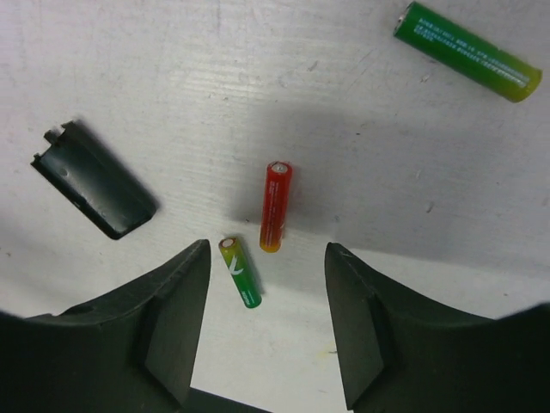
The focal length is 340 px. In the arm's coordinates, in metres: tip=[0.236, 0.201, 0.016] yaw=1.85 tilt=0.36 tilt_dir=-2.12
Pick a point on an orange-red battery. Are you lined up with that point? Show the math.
Orange-red battery: at (279, 171)
Going straight down, the gripper lands at: (270, 238)
Error right in the image ≈ 0.004 m
Error up in the image ≈ 0.035 m
Image right, in the arm's axes = (cos(yaw), sin(yaw)) = (cos(1.85), sin(1.85)) = (-0.276, 0.961)
Image up, in the arm's axes = (-sin(yaw), cos(yaw)) = (-0.961, -0.276)
Move = error right × image right + error up × image up = 0.004 × (-0.276, 0.961) + 0.035 × (-0.961, -0.276) = (-0.035, -0.006) m
Target = tip + move = (0.236, 0.201) + (-0.035, -0.006) = (0.201, 0.195) m
Length of the move = √((-0.035)² + (-0.006)²) = 0.036 m
Lined up (within 0.02 m)? 0.036 ≥ 0.02, so no
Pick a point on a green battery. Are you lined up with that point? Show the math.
Green battery: at (423, 29)
Going straight down, the gripper lands at: (270, 238)
Error right in the image ≈ 0.045 m
Error up in the image ≈ 0.088 m
Image right, in the arm's axes = (cos(yaw), sin(yaw)) = (cos(1.85), sin(1.85)) = (-0.276, 0.961)
Image up, in the arm's axes = (-sin(yaw), cos(yaw)) = (-0.961, -0.276)
Move = error right × image right + error up × image up = 0.045 × (-0.276, 0.961) + 0.088 × (-0.961, -0.276) = (-0.097, 0.019) m
Target = tip + move = (0.236, 0.201) + (-0.097, 0.019) = (0.139, 0.220) m
Length of the move = √((-0.097)² + 0.019²) = 0.099 m
Lined up (within 0.02 m)? 0.099 ≥ 0.02, so no
